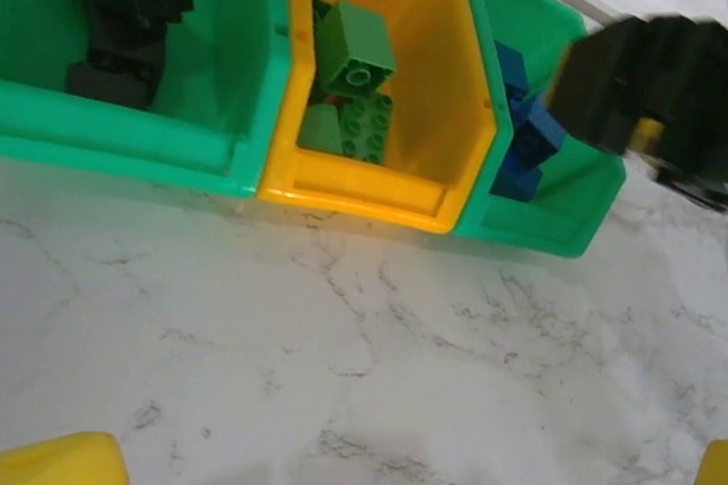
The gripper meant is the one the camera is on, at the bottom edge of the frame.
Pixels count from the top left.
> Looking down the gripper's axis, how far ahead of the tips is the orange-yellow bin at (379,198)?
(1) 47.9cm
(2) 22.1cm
(2) 22.1cm
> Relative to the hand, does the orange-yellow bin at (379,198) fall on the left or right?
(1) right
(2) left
(2) left
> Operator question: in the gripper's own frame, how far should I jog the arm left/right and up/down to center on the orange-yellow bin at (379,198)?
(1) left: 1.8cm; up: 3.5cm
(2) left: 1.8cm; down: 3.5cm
(2) left: 1.8cm; down: 3.5cm
